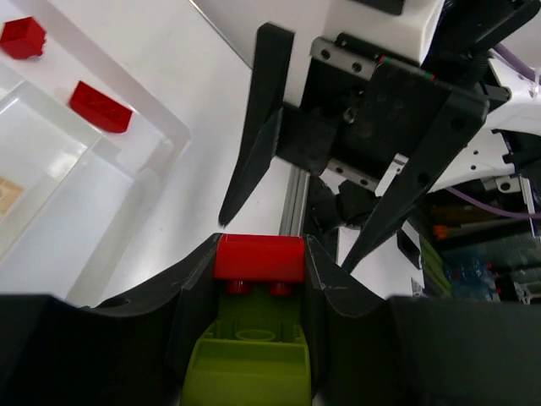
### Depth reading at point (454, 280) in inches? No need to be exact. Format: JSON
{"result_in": 174}

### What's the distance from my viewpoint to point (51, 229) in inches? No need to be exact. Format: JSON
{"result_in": 12}

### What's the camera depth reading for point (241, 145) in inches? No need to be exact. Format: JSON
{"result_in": 8}

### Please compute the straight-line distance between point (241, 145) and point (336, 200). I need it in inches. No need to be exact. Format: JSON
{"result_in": 18}

